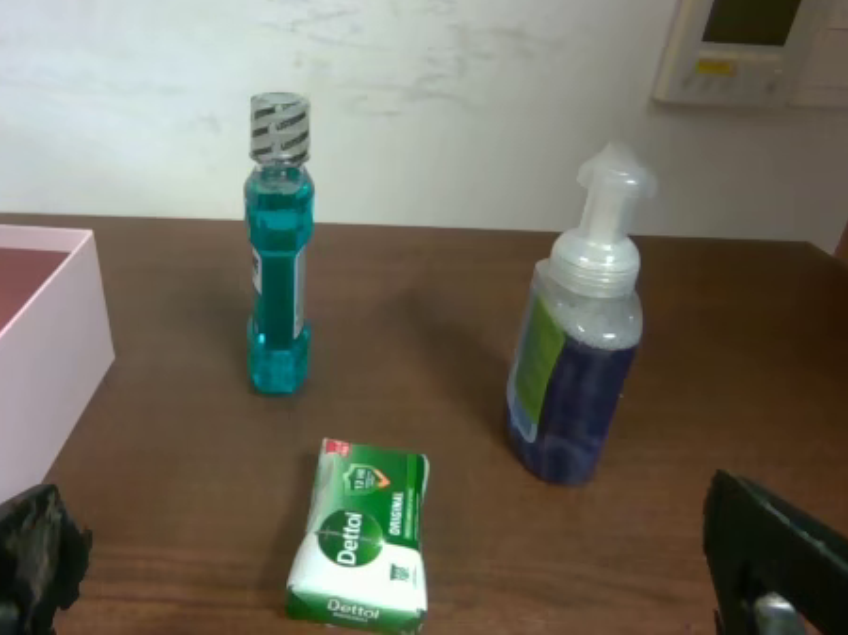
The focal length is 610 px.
Still short of the green soap pack seen at (357,579) after the jaws advance 5 centimeters straight ahead? Yes.
Does the end effector need a leftward or rightward shift to align with the bottle seen at (583,323)? Answer in a sentence. Aligning the TCP with the bottle seen at (583,323) requires a shift to the right.
what correction lines the end effector up with the green soap pack seen at (357,579)? horizontal and vertical
Answer in a sentence. To face the green soap pack seen at (357,579) head-on, the hand should translate 0.3 centimeters to the left and 13.3 centimeters down.
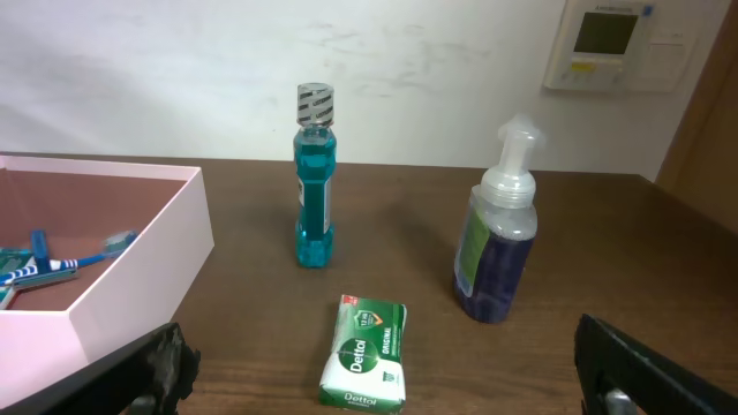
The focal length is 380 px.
Still short of the green soap pack seen at (362,380) after the jaws advance 30 centimeters straight ahead? No.
Does the end effector need a leftward or rightward shift to align with the bottle seen at (501,226)? Answer in a sentence. Aligning the TCP with the bottle seen at (501,226) requires a shift to the right.
what correction lines the end effector up with the green soap pack seen at (362,380)? horizontal and vertical
Answer in a sentence. To face the green soap pack seen at (362,380) head-on, the hand should translate 0.3 centimeters to the left and 13.3 centimeters down.
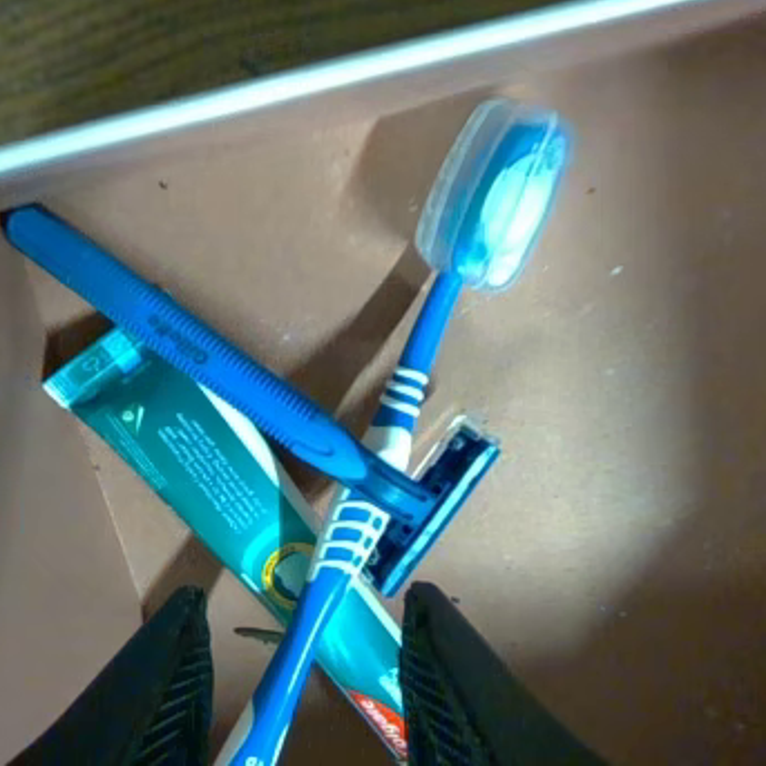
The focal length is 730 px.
Still short of the teal toothpaste tube after the jaws advance 9.9 centimeters straight ahead? No.
Does the end effector need a leftward or rightward shift to align with the teal toothpaste tube? Answer in a sentence. Aligning the TCP with the teal toothpaste tube requires a shift to the left.
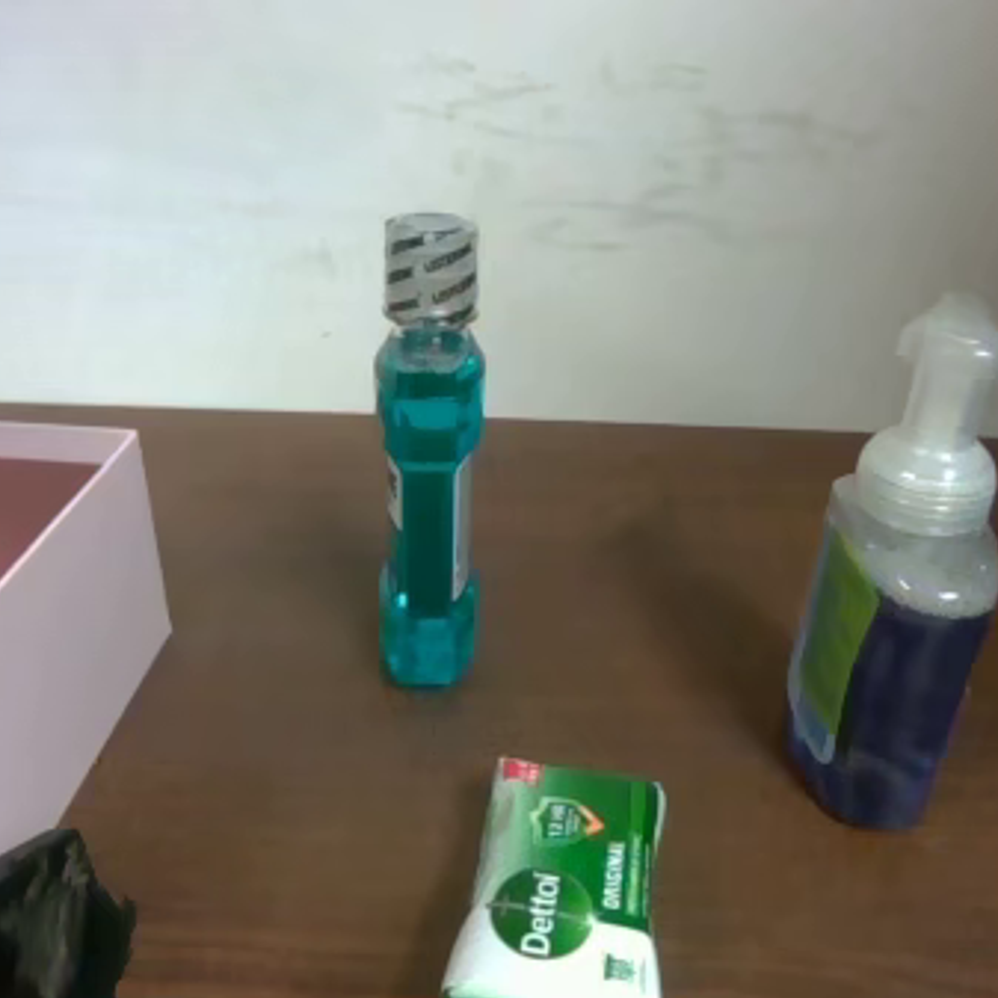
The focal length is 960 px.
Still short of the bottle seen at (907,581) after the jaws advance 40 centimeters straight ahead? No.
Does the end effector need a leftward or rightward shift to align with the bottle seen at (907,581)? Answer in a sentence. Aligning the TCP with the bottle seen at (907,581) requires a shift to the right.
